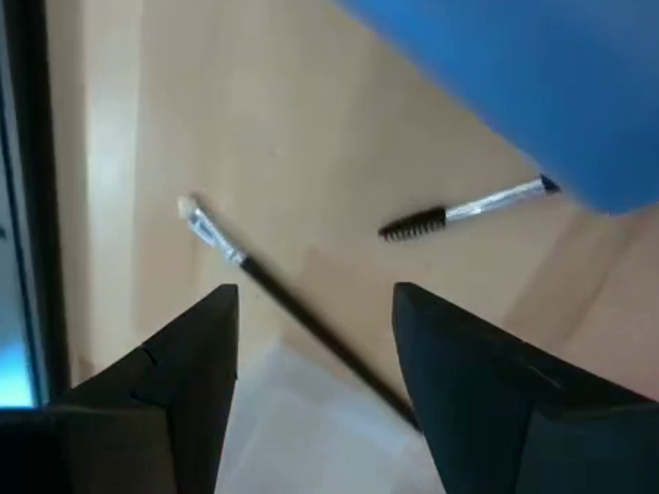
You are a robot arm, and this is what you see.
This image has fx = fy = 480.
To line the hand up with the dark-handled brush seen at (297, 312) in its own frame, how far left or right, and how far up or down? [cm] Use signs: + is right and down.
[-0.3, 5.1]
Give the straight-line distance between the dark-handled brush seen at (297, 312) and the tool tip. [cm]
9.8
